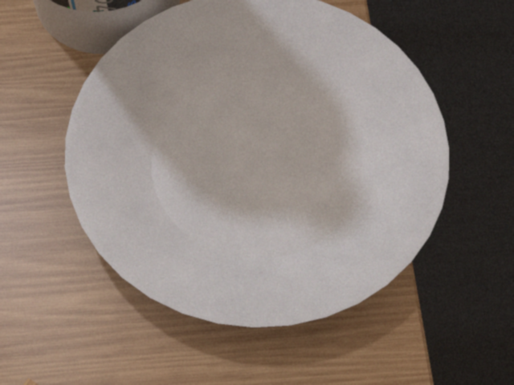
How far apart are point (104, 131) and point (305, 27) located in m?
0.131

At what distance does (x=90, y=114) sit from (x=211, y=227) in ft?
0.296

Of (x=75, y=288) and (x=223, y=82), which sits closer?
(x=75, y=288)

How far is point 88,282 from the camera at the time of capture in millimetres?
478

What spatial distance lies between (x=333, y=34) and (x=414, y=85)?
5.7cm

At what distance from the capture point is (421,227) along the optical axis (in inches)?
18.59

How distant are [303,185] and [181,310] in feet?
0.336

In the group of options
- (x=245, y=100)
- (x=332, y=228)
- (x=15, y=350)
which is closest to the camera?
(x=15, y=350)

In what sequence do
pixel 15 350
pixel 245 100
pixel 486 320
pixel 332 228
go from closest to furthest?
pixel 15 350
pixel 332 228
pixel 245 100
pixel 486 320

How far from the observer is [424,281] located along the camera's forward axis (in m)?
1.385

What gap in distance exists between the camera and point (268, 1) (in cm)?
53.4

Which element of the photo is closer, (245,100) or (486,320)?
(245,100)

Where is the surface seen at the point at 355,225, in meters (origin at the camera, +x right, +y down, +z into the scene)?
(0.052, 0.018, 0.489)

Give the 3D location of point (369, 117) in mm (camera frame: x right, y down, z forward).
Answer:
(63, -42, 517)

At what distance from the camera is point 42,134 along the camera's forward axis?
517 mm

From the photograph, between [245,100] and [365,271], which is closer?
[365,271]

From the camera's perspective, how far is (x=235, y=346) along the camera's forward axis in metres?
0.465

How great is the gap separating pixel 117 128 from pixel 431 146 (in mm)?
170

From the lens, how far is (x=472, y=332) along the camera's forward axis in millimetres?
1351

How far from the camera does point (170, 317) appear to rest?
1.545 feet

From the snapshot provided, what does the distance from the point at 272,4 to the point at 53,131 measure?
145mm

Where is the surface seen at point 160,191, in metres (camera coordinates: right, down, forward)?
(-0.052, -0.001, 0.498)

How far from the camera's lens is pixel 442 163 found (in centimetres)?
48.8
